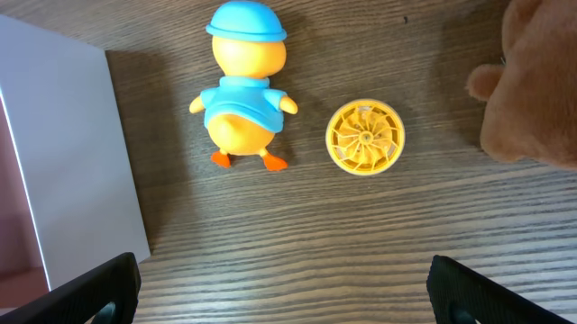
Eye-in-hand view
Moving the duck at pixel <244, 90> horizontally to reach the yellow disc at pixel <365, 138>: right or left?
Answer: right
Moving 4.6 centimeters along the pointing direction, do the gripper's fingertips undershoot the yellow disc at pixel <365, 138>?
Answer: yes
